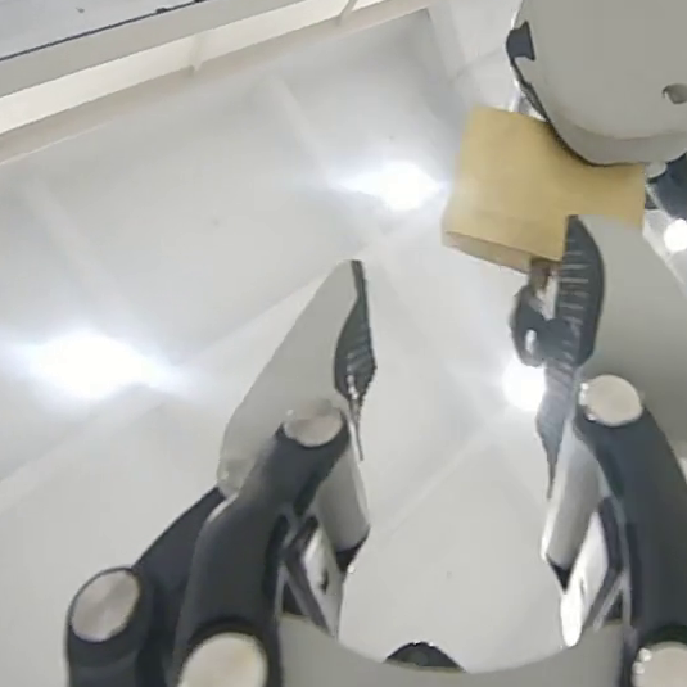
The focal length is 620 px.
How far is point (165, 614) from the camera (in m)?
0.071
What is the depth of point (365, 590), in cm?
310.5
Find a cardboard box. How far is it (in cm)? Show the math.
Pixel: (516, 193)
Opposite edges: (453, 175), (643, 222)
Size in pixels = sqrt((643 - 453)**2 + (222 - 175)**2) = 196 px
Real size ~ 4.6 cm
Distance from the camera = focal length * real size / size in pixels = 620 * 4.6 / 196 = 14.6 cm
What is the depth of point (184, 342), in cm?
277.5
